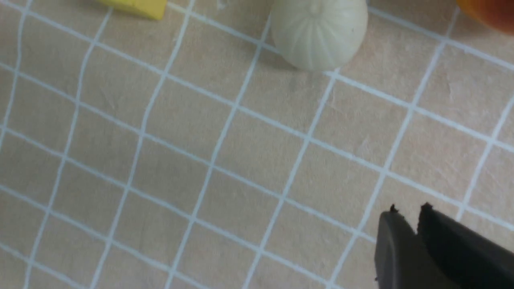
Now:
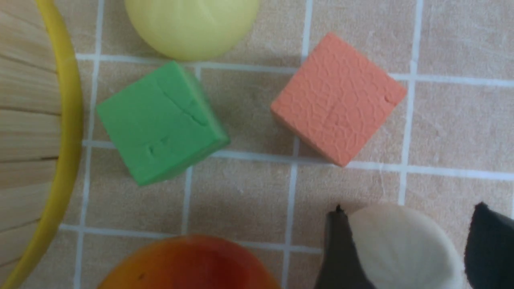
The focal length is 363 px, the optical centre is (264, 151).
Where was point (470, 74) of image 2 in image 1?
out of view
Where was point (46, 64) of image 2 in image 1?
out of view
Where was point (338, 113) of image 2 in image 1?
out of view
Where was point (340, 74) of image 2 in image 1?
out of view
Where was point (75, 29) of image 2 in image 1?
out of view
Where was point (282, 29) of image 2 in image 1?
out of view
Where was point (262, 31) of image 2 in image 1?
out of view
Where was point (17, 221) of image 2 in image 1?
out of view
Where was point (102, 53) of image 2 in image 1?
out of view
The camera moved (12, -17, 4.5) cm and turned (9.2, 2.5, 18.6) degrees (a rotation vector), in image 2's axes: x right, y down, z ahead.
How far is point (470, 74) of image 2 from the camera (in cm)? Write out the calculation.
Match in image 1: out of view, so can't triangulate
Depth by eye ≈ 16.6 cm
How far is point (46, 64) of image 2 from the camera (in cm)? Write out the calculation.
Match in image 1: out of view, so can't triangulate
Depth by eye ≈ 16.5 cm
